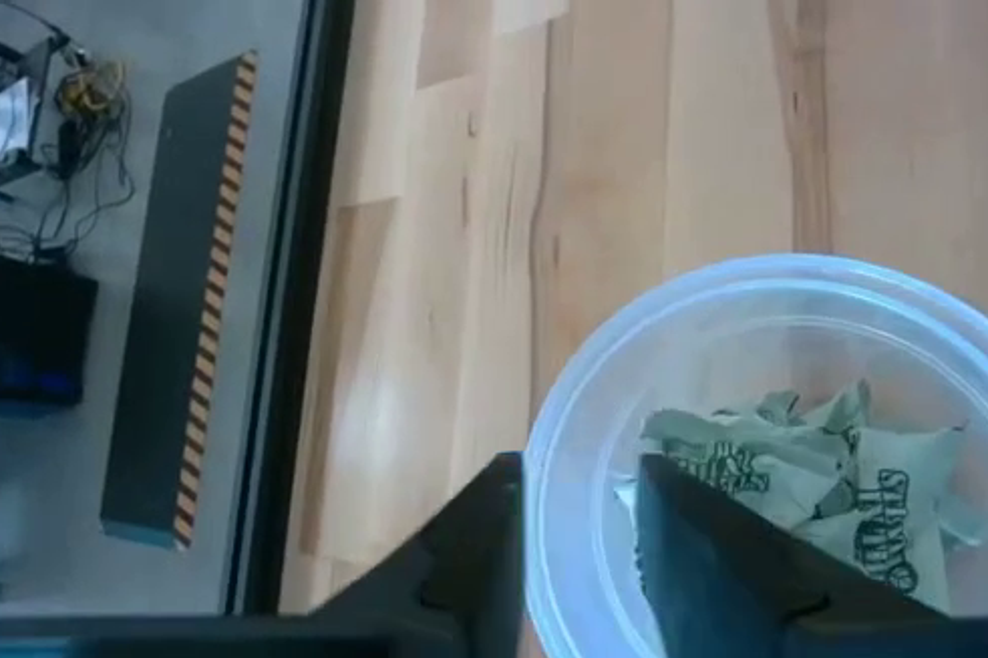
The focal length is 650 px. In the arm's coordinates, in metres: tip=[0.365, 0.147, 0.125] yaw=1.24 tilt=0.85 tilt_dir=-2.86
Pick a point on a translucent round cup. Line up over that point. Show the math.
Translucent round cup: pixel (966, 371)
Spot straight below the gripper: (759, 524)
Error right in the image ≈ 0.057 m
Error up in the image ≈ 0.018 m
Image right, in the arm's axes = (cos(yaw), sin(yaw)) = (cos(1.24), sin(1.24)) = (0.325, 0.946)
Image up, in the arm's axes = (-sin(yaw), cos(yaw)) = (-0.946, 0.325)
Move = error right × image right + error up × image up = 0.057 × (0.325, 0.946) + 0.018 × (-0.946, 0.325) = (0.001, 0.060) m
Goal = tip + move = (0.365, 0.147) + (0.001, 0.060) = (0.366, 0.207) m
Length of the move = √(0.001² + 0.060²) = 0.060 m
Lined up before moving (within 0.02 m)? 0.060 ≥ 0.02, so no
